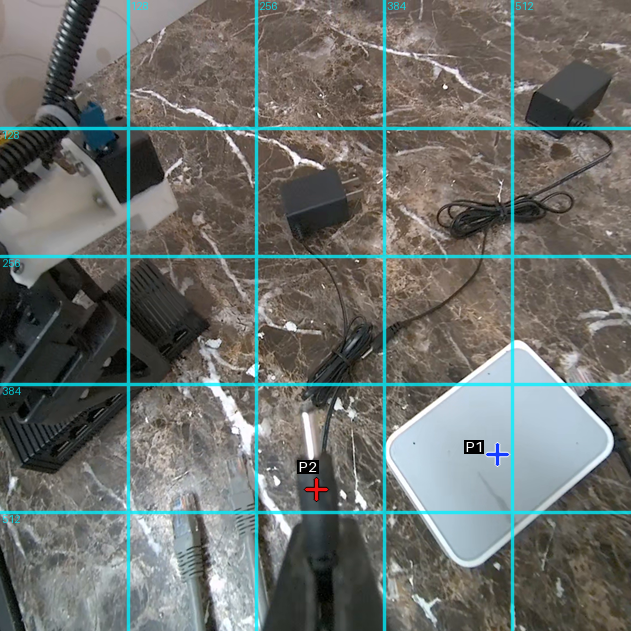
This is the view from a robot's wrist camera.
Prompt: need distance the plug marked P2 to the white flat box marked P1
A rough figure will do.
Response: approx 15 cm

